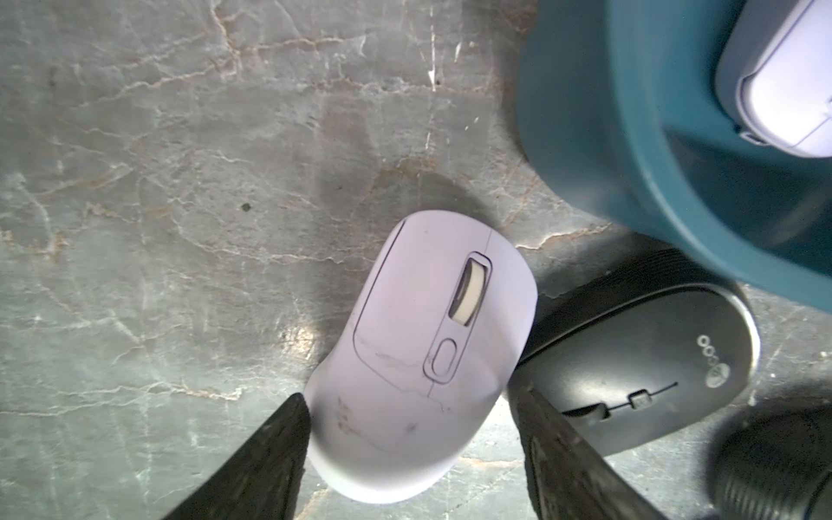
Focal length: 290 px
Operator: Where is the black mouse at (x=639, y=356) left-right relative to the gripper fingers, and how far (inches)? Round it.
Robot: Best guess: 3 inches right.
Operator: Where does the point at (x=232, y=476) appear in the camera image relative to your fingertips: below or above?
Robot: The point at (x=232, y=476) appears below the fingertips in the camera image.
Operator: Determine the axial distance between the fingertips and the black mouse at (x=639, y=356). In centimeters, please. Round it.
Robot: About 1 centimeter, forward only.
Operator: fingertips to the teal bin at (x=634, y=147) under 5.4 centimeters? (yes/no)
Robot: no
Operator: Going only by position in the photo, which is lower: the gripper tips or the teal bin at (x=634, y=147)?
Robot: The gripper tips are lower in the photo.
